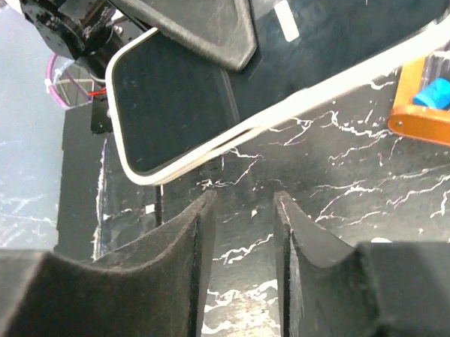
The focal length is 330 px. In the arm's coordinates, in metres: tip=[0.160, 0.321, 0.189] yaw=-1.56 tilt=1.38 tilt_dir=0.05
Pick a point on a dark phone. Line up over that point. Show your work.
Dark phone: pixel (183, 100)
Going straight down, the gripper lands at: (285, 267)
Gap right in the image ≈ -0.021 m
Gap up in the image ≈ 0.036 m
Image right, in the arm's axes = (cos(yaw), sin(yaw)) = (cos(-1.56), sin(-1.56)) = (0.011, -1.000)
Image up, in the arm's axes = (-sin(yaw), cos(yaw)) = (1.000, 0.011)
Move = gap right × image right + gap up × image up = -0.021 × (0.011, -1.000) + 0.036 × (1.000, 0.011) = (0.036, 0.021) m
New position = tip + move = (0.160, 0.321) + (0.036, 0.021) = (0.196, 0.342) m
Length of the move = √(0.036² + 0.021²) = 0.042 m
Already lined up (within 0.02 m)? 0.042 ≥ 0.02, so no
